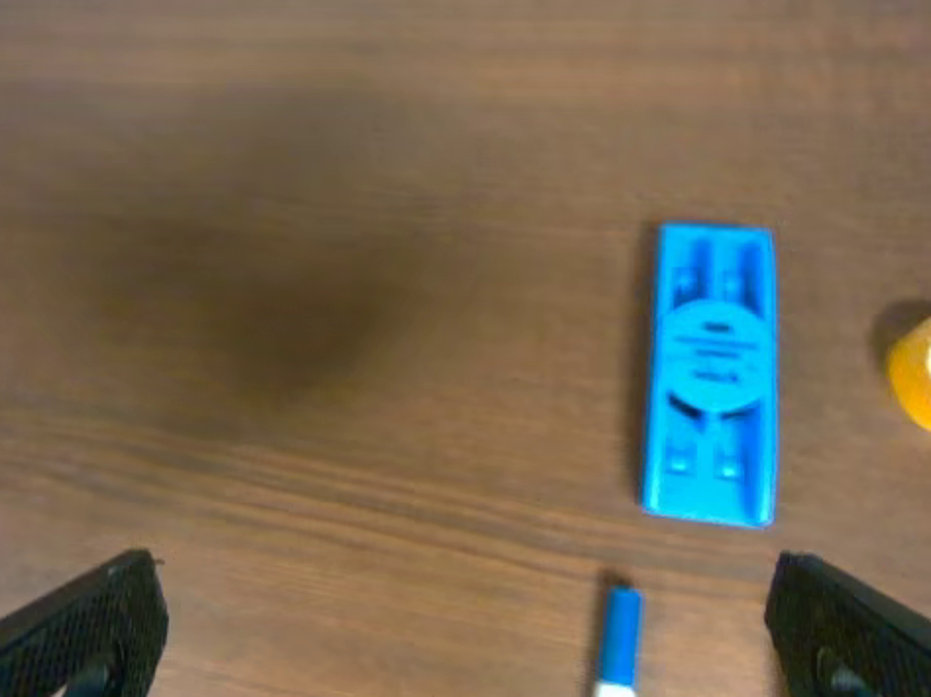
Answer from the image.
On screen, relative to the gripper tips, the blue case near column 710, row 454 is higher.
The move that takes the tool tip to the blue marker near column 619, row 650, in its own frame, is 0.06 m to the right, 0.15 m down and 0.12 m forward.
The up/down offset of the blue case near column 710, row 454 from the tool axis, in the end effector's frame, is 0.09 m down.
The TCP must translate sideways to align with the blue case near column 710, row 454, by 0.11 m to the right.
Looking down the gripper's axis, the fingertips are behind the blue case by 0.17 m.
